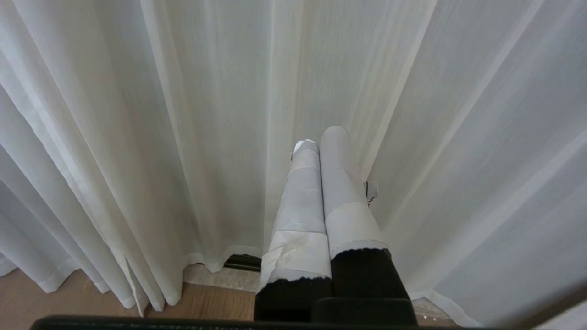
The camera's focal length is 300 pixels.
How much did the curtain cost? The photo can't tell you what the curtain cost.
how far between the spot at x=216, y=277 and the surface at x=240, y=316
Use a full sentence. distance from the spot at x=216, y=277 to the surface at x=240, y=316 is roughly 17.1 centimeters
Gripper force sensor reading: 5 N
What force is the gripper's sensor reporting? The gripper's sensor is reporting a force of 5 N.
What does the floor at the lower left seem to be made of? It seems to be made of wood or a wood-look material.
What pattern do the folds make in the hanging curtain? The folds make long stripes of lighter and darker shading.
